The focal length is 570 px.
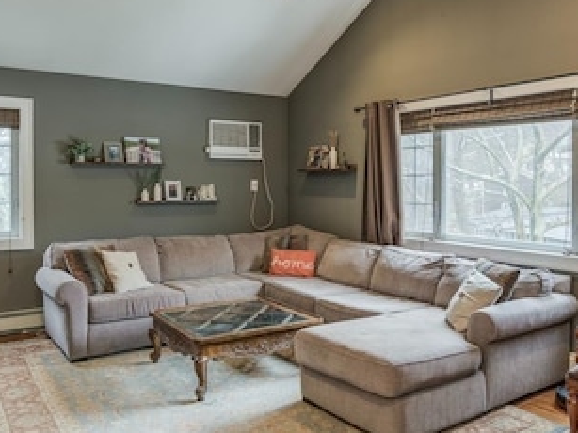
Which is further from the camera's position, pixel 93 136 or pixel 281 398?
pixel 93 136

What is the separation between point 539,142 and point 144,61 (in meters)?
3.58

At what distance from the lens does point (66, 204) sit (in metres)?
5.40

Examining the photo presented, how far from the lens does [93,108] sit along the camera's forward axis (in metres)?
5.48

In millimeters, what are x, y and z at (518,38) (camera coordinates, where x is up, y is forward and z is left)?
(1294, 3989, -1672)

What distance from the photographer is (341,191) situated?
229 inches

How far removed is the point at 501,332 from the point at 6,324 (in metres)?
4.18

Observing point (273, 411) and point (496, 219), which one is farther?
point (496, 219)

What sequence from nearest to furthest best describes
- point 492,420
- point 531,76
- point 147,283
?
1. point 492,420
2. point 531,76
3. point 147,283

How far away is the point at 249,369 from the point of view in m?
4.05

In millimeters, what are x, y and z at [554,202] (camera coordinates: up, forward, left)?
(104, 3966, -1921)

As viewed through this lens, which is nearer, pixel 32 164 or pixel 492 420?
pixel 492 420

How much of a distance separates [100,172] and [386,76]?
2.84 meters

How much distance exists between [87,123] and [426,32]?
10.5ft

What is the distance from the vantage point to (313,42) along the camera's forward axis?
5785 millimetres

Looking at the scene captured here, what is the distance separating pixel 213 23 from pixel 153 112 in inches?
45.2

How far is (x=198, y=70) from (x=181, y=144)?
762 millimetres

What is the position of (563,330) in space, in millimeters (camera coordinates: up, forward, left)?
(-744, 3604, -1803)

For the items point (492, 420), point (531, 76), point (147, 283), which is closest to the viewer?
point (492, 420)

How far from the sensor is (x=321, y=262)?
213 inches

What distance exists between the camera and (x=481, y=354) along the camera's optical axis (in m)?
3.13

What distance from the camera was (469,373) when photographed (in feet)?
10.1

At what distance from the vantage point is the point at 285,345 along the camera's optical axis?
145 inches
